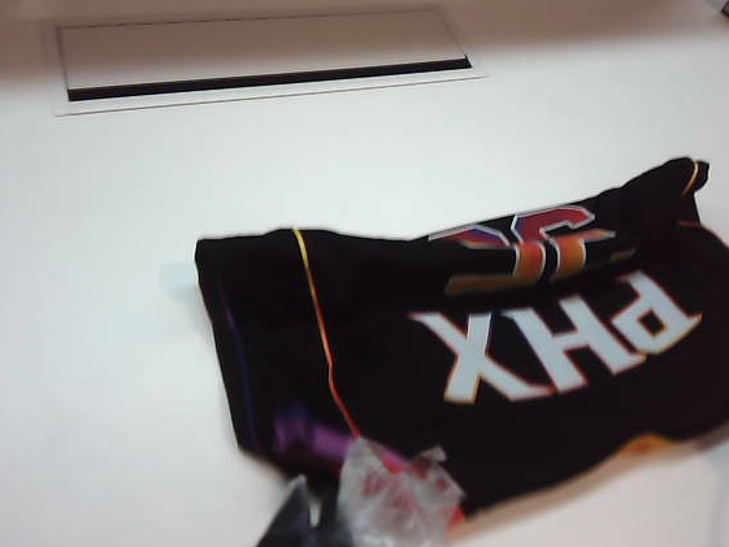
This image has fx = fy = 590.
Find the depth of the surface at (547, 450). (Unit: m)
It's 0.37m away.

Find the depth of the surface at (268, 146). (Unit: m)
It's 0.49m away.

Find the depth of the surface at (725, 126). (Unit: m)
It's 0.63m away.

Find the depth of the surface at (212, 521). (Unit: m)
It's 0.33m away.

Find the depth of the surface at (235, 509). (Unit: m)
It's 0.33m away.

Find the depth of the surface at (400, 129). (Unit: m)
It's 0.53m away.

